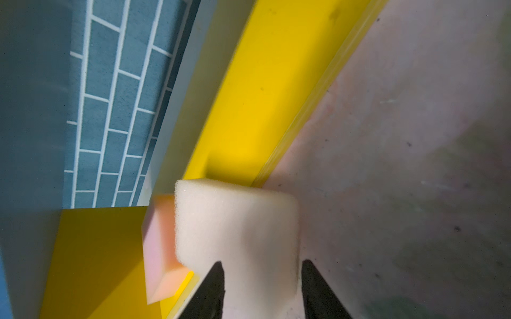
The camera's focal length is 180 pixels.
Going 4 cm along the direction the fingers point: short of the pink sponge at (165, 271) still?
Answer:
Yes.
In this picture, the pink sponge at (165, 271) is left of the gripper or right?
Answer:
It's left for the pink sponge at (165, 271).
